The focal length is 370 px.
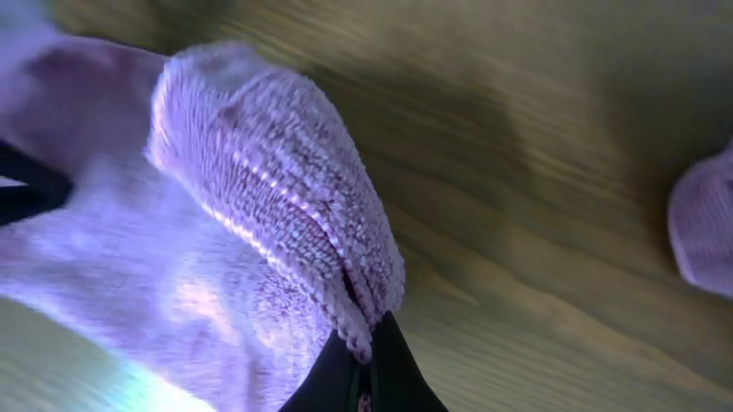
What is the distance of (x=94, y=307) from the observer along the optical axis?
20.0 cm

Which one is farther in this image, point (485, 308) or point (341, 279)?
point (485, 308)

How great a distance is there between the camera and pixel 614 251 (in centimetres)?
18.8

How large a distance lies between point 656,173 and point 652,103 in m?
0.037

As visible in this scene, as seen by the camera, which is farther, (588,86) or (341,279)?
(588,86)

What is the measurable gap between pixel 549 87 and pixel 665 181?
0.076 m

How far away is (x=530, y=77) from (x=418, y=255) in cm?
11.3

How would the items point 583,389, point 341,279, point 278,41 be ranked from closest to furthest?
point 341,279 → point 583,389 → point 278,41

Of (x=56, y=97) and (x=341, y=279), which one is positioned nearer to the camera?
(x=341, y=279)

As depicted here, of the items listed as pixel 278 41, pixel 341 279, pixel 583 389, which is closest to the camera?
pixel 341 279

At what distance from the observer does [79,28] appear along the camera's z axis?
0.220 m

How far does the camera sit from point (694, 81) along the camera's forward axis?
7.52 inches

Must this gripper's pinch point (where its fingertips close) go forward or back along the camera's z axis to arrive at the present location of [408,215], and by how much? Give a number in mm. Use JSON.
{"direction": "forward", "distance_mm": 102}

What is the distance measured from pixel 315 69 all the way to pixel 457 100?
80 mm

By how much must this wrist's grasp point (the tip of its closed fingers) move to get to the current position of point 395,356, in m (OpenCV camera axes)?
(0.006, -0.007, -0.027)

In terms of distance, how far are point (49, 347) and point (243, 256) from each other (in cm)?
12.5

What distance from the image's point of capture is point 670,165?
18.9cm

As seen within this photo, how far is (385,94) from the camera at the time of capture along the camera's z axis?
20.3 cm

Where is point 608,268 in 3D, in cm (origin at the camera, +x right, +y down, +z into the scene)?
(12.5, 3.3, 18.7)

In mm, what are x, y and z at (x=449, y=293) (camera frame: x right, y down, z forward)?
(45, 46, 193)

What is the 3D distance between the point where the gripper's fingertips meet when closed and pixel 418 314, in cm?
10.5

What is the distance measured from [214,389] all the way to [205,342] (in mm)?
25

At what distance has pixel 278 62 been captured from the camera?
209mm

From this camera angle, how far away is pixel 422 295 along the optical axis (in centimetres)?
19.4

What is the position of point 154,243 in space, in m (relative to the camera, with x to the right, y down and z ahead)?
(-0.115, 0.021, 0.203)

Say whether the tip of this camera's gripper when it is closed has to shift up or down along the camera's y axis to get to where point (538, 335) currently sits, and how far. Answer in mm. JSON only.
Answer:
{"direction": "down", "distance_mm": 32}

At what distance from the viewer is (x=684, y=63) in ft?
0.631
